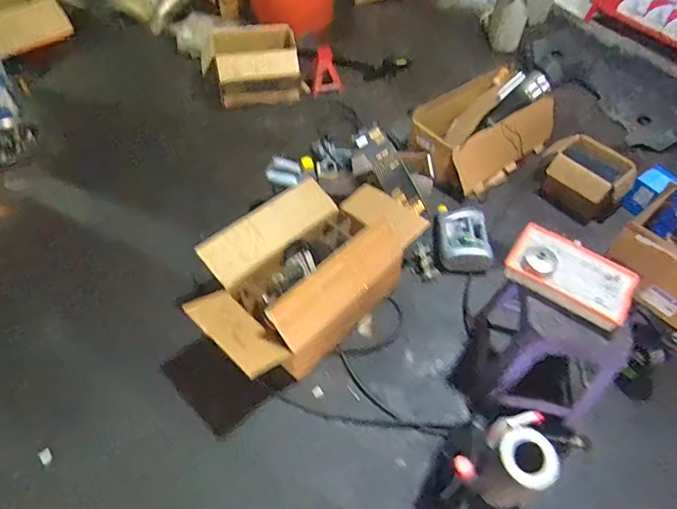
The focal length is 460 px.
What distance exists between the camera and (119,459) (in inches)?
60.55

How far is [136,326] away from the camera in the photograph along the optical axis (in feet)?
7.260

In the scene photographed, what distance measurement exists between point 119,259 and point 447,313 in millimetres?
1549

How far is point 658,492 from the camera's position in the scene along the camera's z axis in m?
1.665

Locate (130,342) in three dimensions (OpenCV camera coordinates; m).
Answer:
(-0.963, 0.404, 2.187)

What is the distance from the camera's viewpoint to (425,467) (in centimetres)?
147.2

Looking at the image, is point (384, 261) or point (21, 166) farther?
point (21, 166)

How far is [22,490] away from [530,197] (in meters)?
2.185

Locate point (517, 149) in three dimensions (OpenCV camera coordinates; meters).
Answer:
(0.930, -0.543, 2.330)

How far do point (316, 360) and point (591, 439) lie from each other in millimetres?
941

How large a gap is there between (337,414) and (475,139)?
62.71 inches

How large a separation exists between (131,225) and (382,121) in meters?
1.426

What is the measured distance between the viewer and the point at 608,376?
4.894 feet

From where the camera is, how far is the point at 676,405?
5.291ft

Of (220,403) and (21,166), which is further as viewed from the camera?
(21,166)

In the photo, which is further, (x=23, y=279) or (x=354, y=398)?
(x=23, y=279)

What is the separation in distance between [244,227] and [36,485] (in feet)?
3.346

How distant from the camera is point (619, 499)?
156.7 centimetres

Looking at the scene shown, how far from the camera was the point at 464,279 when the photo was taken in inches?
72.71

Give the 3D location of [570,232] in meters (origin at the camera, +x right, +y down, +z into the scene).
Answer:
(1.248, -0.120, 2.412)

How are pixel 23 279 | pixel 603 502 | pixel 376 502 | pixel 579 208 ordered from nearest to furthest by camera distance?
pixel 376 502 < pixel 603 502 < pixel 23 279 < pixel 579 208

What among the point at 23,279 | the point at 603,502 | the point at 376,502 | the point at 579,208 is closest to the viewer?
the point at 376,502

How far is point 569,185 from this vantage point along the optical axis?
86.95 inches
